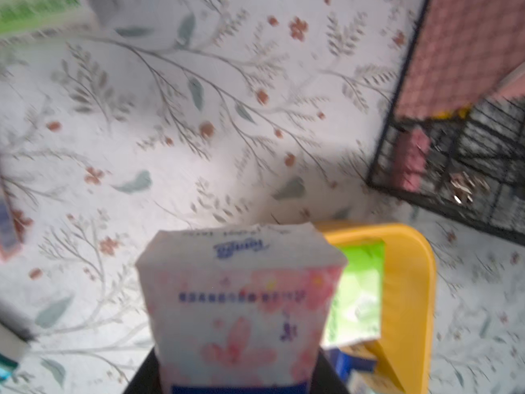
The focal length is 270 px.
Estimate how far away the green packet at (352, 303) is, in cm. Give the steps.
Real size ≈ 7.1 cm
Edges: (350, 343), (356, 245)
Apparent size = √((356 − 350)² + (343 − 245)²) = 98 px
Distance from the camera = focal length × real size ÷ apparent size = 270 × 7.1 ÷ 98 = 19.6 cm
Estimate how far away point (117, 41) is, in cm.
18.6
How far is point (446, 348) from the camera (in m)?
0.337
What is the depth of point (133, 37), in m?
0.189
